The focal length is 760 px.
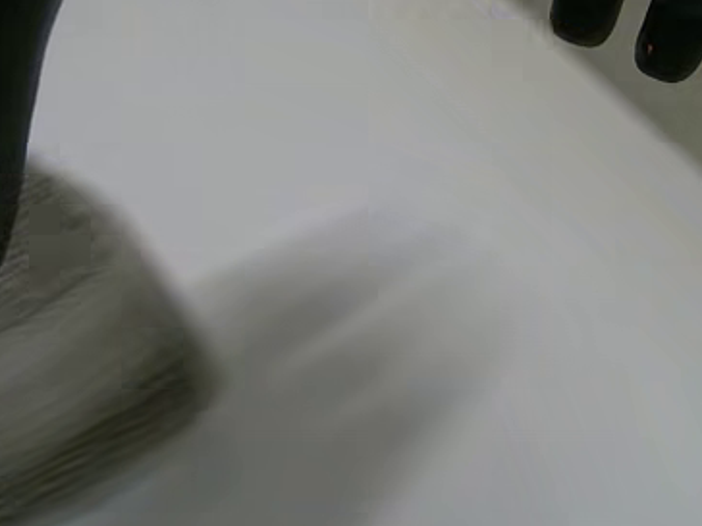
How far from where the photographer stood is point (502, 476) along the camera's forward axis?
37.6 cm

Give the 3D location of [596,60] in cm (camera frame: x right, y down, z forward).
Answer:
(20.8, -17.1, 63.2)

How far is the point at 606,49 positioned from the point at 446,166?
0.245 m

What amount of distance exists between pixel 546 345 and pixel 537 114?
0.639 ft

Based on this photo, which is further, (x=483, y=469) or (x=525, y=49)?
(x=525, y=49)

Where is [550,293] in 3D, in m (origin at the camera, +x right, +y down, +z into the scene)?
(0.119, 0.018, 0.453)

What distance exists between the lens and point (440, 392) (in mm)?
390

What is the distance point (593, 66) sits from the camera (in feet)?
2.071

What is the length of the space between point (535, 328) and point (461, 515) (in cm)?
12.3

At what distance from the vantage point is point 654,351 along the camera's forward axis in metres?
0.461

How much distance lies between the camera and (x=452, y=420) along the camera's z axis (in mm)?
383

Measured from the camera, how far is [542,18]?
64.3 centimetres

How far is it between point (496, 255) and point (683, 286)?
14.8 cm

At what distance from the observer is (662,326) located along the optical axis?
18.71 inches

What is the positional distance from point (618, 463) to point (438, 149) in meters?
0.210

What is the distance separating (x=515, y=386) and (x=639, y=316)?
0.379 feet

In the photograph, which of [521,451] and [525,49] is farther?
[525,49]

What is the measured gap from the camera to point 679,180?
1.906ft

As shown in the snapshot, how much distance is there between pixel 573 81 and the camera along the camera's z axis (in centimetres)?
60.1

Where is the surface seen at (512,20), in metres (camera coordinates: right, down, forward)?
(0.133, -0.200, 0.615)
